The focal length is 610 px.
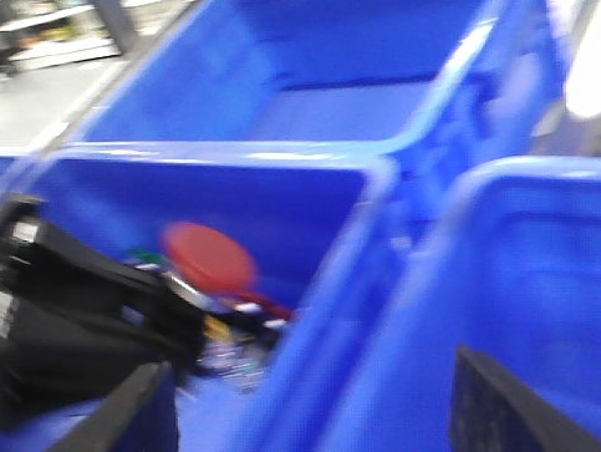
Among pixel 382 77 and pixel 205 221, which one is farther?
pixel 382 77

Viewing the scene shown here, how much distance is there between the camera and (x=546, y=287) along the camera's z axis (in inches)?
14.15

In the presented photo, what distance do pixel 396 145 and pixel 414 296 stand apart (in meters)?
0.106

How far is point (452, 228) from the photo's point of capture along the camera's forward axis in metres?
0.303

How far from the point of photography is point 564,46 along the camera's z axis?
55.8 centimetres

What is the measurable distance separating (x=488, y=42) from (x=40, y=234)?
1.013 feet

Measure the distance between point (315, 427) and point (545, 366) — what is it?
0.578ft

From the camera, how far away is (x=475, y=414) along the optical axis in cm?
10.1

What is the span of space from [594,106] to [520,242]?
0.878 ft

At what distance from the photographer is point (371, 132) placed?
64.8 centimetres

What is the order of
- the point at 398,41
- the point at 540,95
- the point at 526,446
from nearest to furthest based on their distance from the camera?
the point at 526,446
the point at 540,95
the point at 398,41

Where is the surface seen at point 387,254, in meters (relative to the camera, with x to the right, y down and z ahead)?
(0.050, 0.016, 0.348)

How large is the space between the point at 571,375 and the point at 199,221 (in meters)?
0.301

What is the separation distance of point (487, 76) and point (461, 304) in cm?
18.2

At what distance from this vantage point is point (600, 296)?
34.3 centimetres

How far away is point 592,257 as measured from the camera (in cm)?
32.2

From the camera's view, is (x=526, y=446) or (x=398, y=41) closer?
(x=526, y=446)

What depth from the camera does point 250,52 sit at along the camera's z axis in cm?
78.2

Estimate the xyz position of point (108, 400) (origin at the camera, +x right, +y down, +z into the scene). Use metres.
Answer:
(-0.030, 0.027, 0.095)

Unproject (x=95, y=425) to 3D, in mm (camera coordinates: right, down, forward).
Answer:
(-30, 29, 90)

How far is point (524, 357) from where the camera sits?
0.376m

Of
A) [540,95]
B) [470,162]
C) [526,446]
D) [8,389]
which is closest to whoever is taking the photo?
[526,446]
